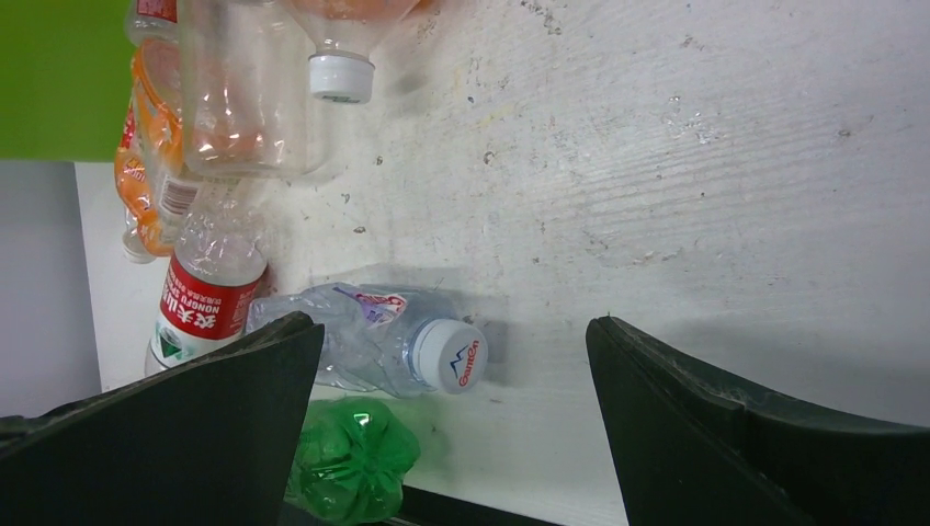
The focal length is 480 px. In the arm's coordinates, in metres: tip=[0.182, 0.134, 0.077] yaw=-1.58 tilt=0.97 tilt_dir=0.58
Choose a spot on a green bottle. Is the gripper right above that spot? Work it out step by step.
Green bottle: at (356, 455)
Where the gripper would land: (566, 288)
Offset right in the picture ~ -0.090 m
Offset up in the picture ~ -0.091 m
Picture right, in the arm's axes = (cos(yaw), sin(yaw)) = (cos(-1.58), sin(-1.58)) = (-0.009, -1.000)
Picture up, in the arm's axes = (-sin(yaw), cos(yaw)) = (1.000, -0.009)
Move = offset right * picture right + offset up * picture up = -0.090 * (-0.009, -1.000) + (-0.091) * (1.000, -0.009) = (-0.090, 0.091) m
Target = tip + move = (0.182, 0.134) + (-0.090, 0.091) = (0.092, 0.225) m
Distance to move = sqrt((-0.090)**2 + 0.091**2) = 0.128 m
Lined up (within 0.02 m)? 0.128 >= 0.02, so no
